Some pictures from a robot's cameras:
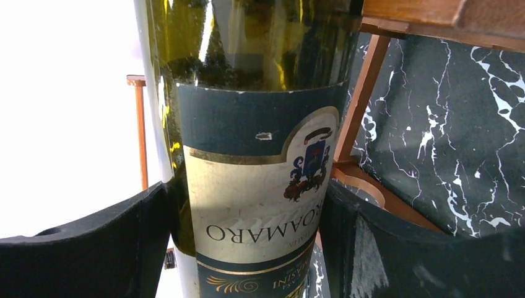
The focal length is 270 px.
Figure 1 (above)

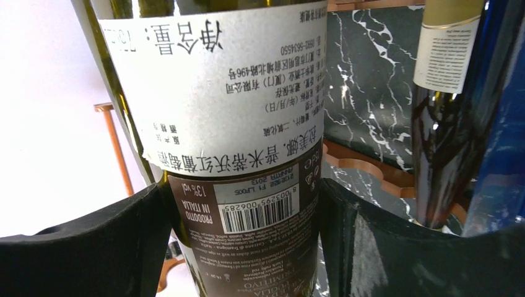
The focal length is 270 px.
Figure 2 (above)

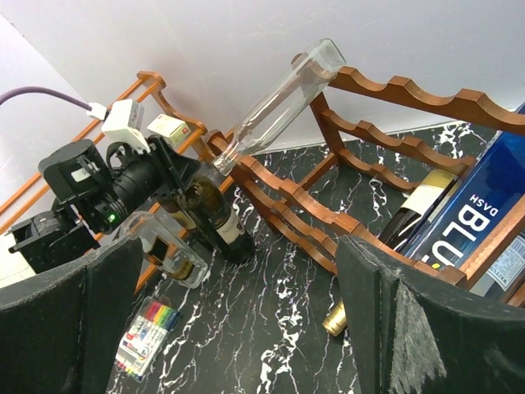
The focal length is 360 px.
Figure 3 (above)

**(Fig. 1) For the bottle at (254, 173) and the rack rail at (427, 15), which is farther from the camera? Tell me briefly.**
The more distant is the bottle.

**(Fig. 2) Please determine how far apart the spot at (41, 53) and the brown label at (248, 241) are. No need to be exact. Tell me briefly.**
Close to 22 inches.

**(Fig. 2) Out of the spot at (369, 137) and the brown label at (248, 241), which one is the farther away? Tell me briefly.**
The spot at (369, 137), by depth.

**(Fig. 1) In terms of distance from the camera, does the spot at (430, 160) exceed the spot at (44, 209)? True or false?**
false

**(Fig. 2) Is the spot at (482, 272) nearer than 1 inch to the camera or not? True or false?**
false

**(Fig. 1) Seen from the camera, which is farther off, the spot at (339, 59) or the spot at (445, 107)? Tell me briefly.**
That would be the spot at (445, 107).

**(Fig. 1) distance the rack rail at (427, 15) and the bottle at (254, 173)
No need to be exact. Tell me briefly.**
About 2 inches, straight-line.

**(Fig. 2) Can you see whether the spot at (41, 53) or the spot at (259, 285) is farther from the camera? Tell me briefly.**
The spot at (41, 53), I'd say.

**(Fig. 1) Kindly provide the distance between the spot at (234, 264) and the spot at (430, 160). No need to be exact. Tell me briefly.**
Estimated: 12 inches.

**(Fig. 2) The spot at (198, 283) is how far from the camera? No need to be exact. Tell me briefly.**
About 5 inches from the camera.

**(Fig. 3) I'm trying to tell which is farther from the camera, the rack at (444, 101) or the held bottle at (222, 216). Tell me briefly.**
The held bottle is the farther one.

